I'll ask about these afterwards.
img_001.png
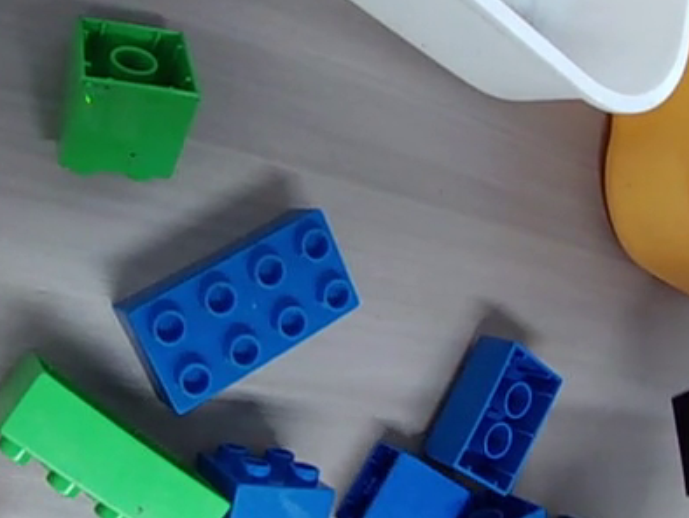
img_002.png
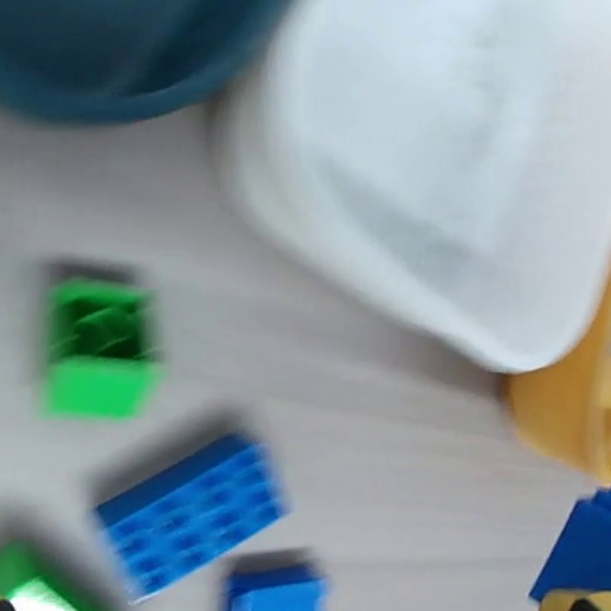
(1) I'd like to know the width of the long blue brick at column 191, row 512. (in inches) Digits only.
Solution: 1.5
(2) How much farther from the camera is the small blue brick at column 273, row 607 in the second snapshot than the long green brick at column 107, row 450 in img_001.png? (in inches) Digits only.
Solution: 2.2
